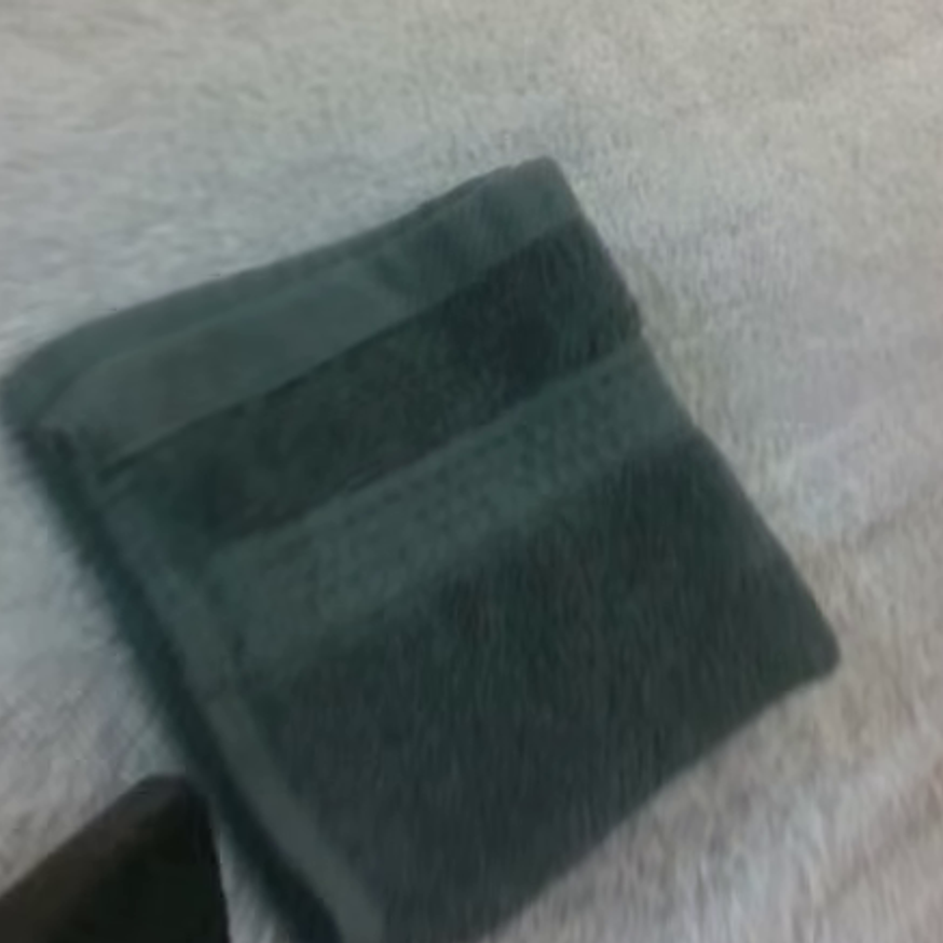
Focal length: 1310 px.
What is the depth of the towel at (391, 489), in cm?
28.4
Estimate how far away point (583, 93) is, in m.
0.367
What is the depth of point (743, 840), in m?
0.309
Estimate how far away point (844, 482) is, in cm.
37.3
